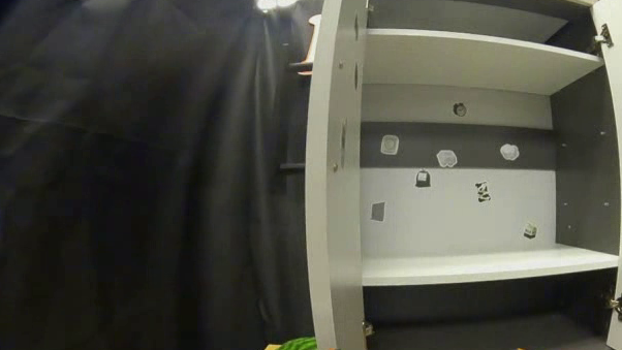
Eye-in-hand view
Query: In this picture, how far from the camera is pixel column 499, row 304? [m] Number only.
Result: 0.628
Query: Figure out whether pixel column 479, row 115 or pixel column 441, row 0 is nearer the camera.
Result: pixel column 441, row 0
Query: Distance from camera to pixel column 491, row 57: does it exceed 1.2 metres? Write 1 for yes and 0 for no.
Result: 0
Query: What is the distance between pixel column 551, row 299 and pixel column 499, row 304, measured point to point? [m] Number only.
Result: 0.148
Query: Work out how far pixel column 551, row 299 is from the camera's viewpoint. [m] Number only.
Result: 0.596
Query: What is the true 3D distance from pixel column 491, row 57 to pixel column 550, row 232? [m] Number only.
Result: 0.521
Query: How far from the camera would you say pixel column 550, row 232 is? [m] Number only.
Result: 0.654
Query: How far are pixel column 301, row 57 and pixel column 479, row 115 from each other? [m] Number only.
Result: 0.737
